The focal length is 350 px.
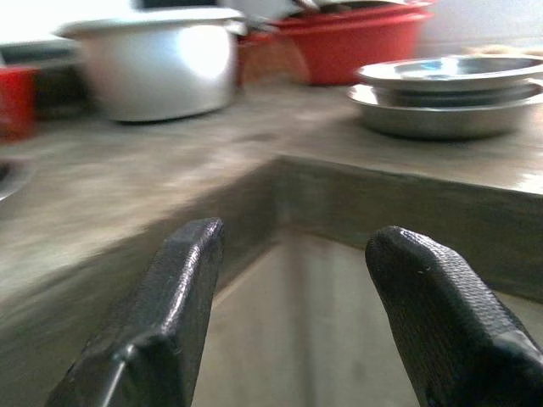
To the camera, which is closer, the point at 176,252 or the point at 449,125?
the point at 176,252

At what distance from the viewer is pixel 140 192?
261 millimetres

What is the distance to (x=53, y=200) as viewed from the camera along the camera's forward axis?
0.869 ft

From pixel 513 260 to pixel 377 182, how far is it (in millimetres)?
99

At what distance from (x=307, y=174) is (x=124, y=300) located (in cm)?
24.0

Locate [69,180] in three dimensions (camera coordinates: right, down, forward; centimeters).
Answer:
(-18.3, -2.0, 30.2)

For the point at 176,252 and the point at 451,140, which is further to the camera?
the point at 451,140

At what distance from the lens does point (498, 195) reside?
210 millimetres

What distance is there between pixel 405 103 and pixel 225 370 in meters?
0.284

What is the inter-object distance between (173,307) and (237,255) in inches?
9.26

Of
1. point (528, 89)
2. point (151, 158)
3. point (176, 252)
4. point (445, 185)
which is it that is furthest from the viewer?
point (151, 158)

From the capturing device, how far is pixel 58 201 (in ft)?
0.860

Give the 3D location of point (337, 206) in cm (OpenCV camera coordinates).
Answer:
(5.0, 0.3, 28.9)

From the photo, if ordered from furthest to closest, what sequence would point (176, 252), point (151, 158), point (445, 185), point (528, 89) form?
point (151, 158) > point (528, 89) > point (445, 185) > point (176, 252)

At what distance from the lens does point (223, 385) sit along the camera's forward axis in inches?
12.54

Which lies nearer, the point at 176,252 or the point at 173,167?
the point at 176,252

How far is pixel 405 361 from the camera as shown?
8.0 centimetres

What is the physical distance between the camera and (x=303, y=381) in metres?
0.464

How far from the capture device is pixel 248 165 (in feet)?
0.943

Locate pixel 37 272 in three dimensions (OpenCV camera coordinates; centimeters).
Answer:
(-12.7, 3.7, 18.1)

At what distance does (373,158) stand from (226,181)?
0.117 metres

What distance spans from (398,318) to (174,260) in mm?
55

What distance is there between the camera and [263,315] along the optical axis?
0.349 metres
